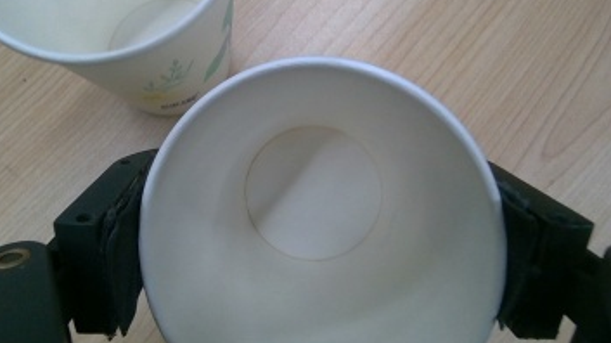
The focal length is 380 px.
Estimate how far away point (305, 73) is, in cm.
7.8
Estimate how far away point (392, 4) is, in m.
0.165
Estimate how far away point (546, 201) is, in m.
0.070
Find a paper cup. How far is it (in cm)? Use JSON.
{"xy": [324, 220], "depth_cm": 13.1}
